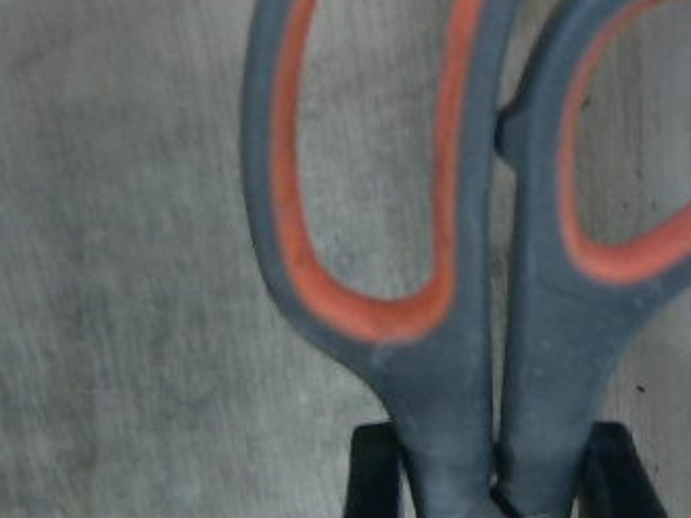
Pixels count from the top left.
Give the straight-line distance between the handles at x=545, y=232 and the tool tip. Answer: Measured from the fingertips, the handles at x=545, y=232 is 5.2cm away.
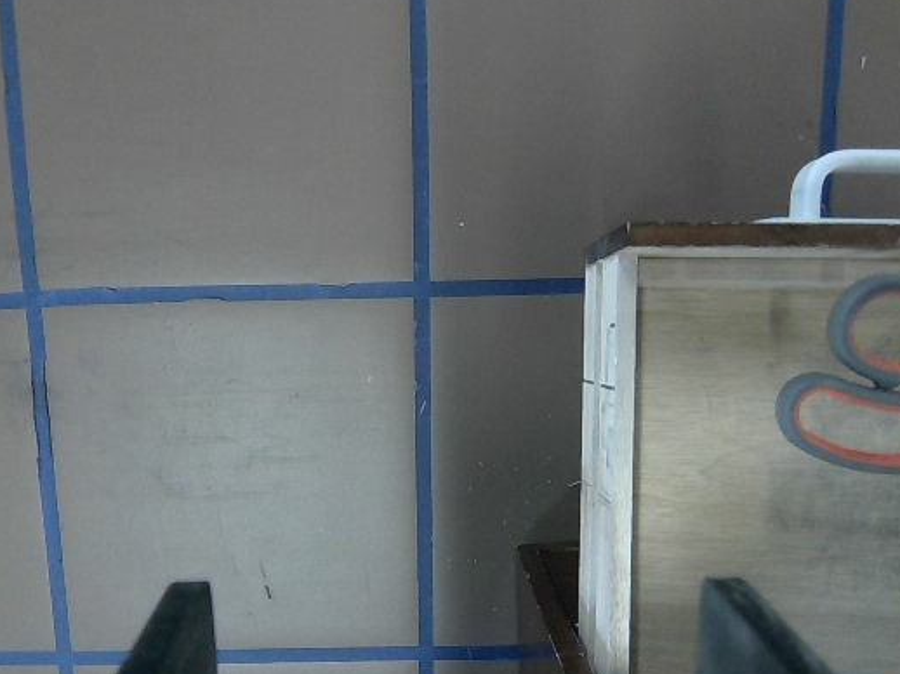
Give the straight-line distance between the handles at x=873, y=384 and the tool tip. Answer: Measured from the fingertips, the handles at x=873, y=384 is 30.0cm away.
